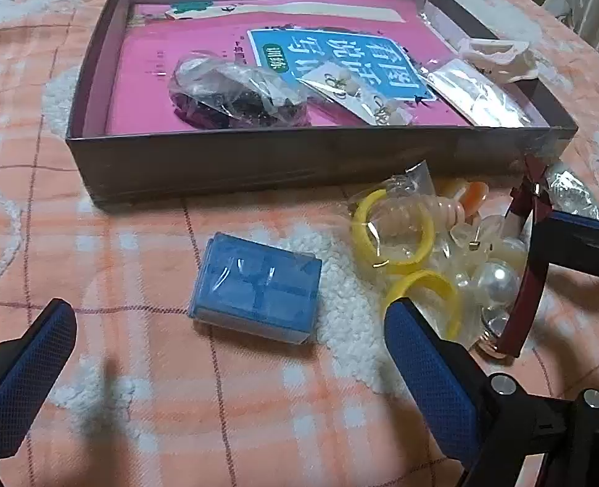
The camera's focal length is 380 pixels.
Pick the nearer of point column 467, row 104 and the shallow dark box @ column 290, row 165.
shallow dark box @ column 290, row 165

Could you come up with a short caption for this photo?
A gripper reaches over a plaid cloth scattered with little trinkets and packets.

How far off is the pink booklet @ column 142, row 79 from whoever took this picture? Give it in meters. Number only.
0.205

More than 0.08 m between the camera and the small blue gift box @ column 256, row 295? (yes/no)
Yes.

Need to know the nearer one: point column 10, row 285 or the point @ column 358, row 97.
point column 10, row 285

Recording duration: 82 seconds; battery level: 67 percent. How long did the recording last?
82 seconds

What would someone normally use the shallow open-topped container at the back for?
It is normally used for holding and storing small items together.

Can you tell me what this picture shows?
A small blue box sits on an orange plaid cloth between gripper fingers, with bagged trinkets and yellow rings to the right and a dark open box holding a pink booklet and small packets behind it.

